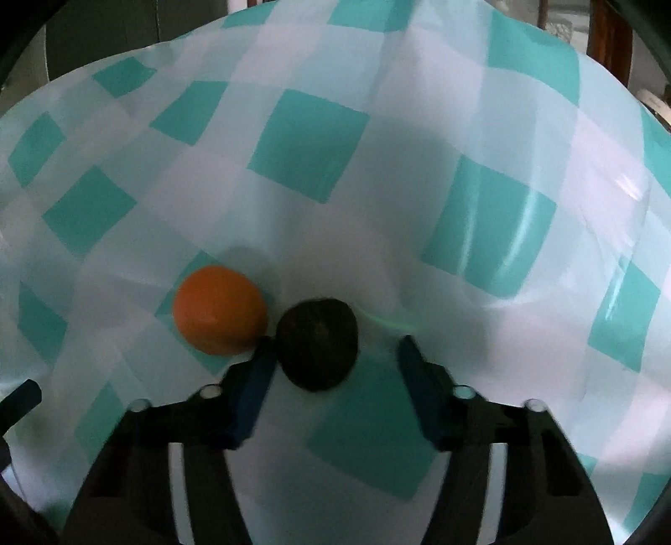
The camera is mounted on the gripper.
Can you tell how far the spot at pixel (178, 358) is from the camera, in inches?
4.4

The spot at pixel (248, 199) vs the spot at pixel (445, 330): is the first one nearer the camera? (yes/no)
No

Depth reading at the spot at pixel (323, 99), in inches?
4.5

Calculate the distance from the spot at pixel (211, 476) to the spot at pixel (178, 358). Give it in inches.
3.6

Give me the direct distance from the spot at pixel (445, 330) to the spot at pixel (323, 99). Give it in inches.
5.2

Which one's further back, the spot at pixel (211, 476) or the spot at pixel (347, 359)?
spot at pixel (347, 359)

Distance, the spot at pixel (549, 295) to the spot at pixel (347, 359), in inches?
4.2

